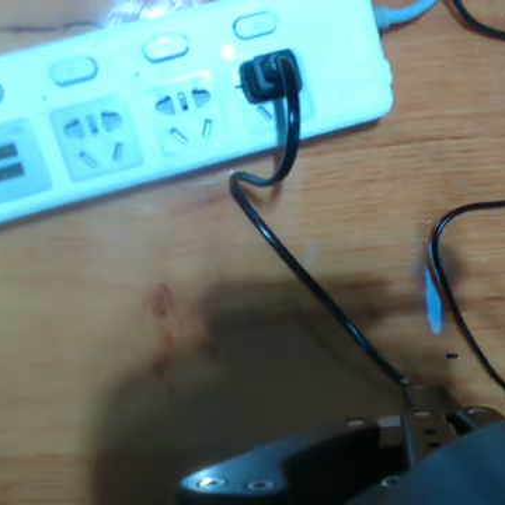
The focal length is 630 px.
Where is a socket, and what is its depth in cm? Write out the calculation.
Position in the image: (93, 124)
Opposite edges: (86, 103), (106, 175)
Size in pixels = sqrt((106 - 86)**2 + (175 - 103)**2) = 75 px
Actual size ~ 3.3 cm
Depth = focal length * actual size / size in pixels = 630 * 3.3 / 75 = 27.7 cm
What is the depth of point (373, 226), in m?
0.35
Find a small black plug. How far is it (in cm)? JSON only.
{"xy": [261, 77], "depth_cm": 29.3}
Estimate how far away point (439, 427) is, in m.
0.13
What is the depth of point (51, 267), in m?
0.32
